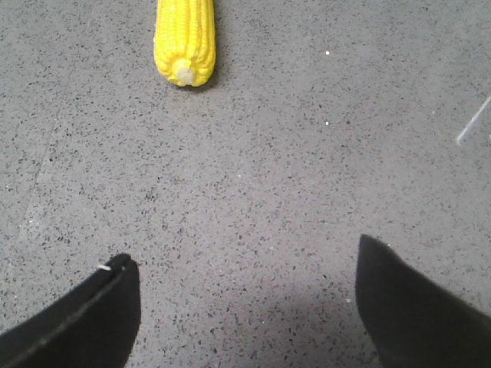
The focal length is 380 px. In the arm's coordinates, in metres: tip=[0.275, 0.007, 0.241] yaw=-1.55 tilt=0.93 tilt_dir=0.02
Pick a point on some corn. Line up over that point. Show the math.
Corn: at (185, 53)
Where the gripper would land: (253, 346)
Error right in the picture: about -0.048 m
Error up in the picture: about 0.201 m
Picture right, in the arm's axes = (cos(yaw), sin(yaw)) = (cos(-1.55), sin(-1.55)) = (0.021, -1.000)
Picture up, in the arm's axes = (-sin(yaw), cos(yaw)) = (1.000, 0.021)
Move = error right * picture right + error up * picture up = -0.048 * (0.021, -1.000) + 0.201 * (1.000, 0.021) = (0.200, 0.052) m
New position = tip + move = (0.275, 0.007) + (0.200, 0.052) = (0.475, 0.059) m
Length of the move = sqrt(0.200^2 + 0.052^2) = 0.207 m
Lined up to begin with (within 0.02 m)? 0.207 >= 0.02, so no
